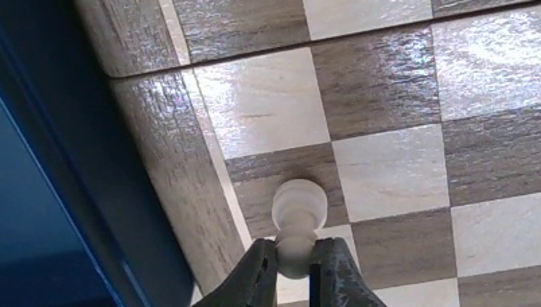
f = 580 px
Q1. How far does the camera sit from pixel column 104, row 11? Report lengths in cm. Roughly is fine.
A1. around 14 cm

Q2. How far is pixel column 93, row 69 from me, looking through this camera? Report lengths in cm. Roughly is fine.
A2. around 15 cm

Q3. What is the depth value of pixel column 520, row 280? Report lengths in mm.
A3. around 183 mm

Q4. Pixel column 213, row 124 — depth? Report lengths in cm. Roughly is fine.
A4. around 16 cm

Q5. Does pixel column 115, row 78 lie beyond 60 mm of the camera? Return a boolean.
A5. true

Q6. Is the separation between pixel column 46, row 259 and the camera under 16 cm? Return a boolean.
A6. false

